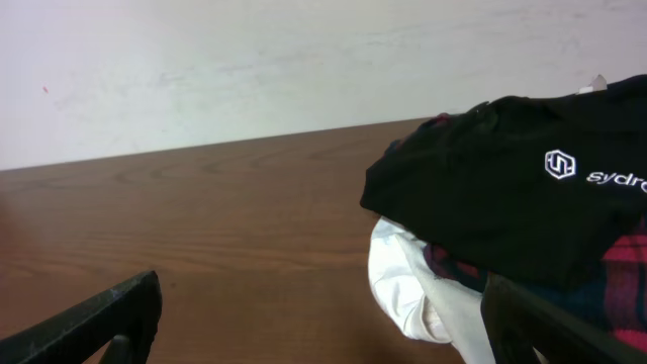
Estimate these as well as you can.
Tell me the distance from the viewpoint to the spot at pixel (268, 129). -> 64.8 cm
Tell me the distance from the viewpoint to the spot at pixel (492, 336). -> 9.0 cm
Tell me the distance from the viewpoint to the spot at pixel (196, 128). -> 67.2 cm
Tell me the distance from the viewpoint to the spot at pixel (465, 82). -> 54.6 cm
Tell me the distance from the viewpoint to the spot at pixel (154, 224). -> 45.7 cm
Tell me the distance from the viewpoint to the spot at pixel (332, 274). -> 31.8 cm
